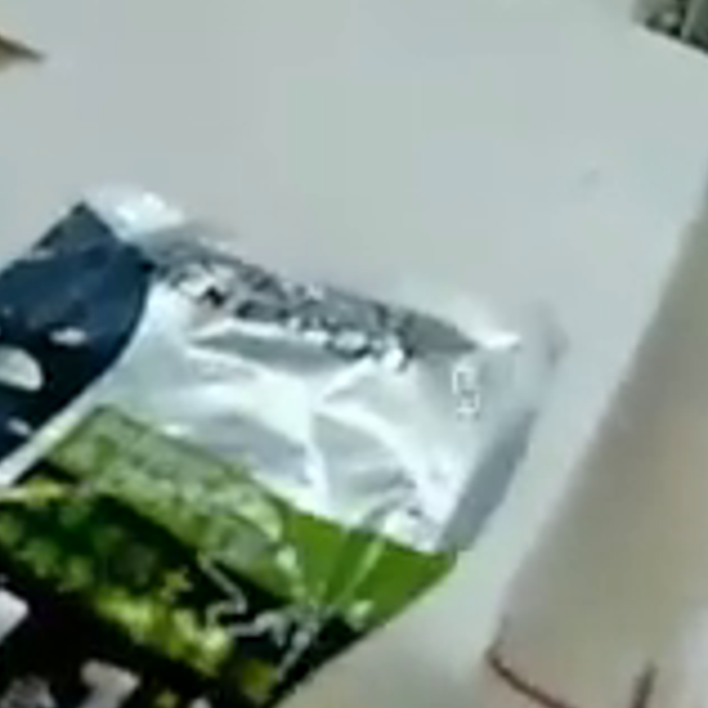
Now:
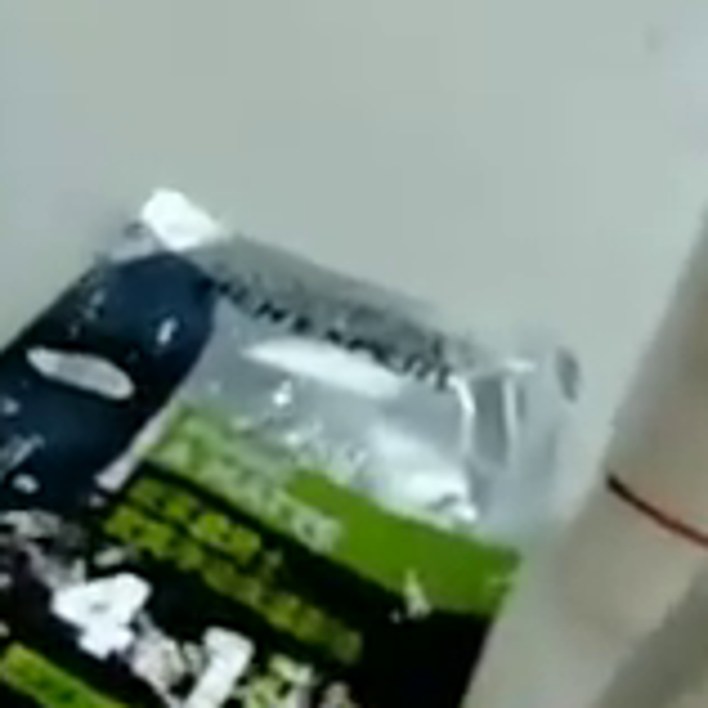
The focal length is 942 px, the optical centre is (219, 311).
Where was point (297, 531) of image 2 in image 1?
moved
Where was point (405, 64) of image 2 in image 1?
[340, 217]
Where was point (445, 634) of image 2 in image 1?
out of view
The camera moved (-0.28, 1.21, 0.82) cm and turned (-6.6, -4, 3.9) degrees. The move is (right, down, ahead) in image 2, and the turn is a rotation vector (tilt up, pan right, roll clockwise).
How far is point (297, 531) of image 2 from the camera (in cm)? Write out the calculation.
Same point in image 1: it moved, so can't triangulate
Depth by eye: about 17.7 cm
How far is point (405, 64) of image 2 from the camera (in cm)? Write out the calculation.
Same point in image 1: (340, 217)
Lens distortion: too large to triangulate
Depth by eye: about 34.7 cm
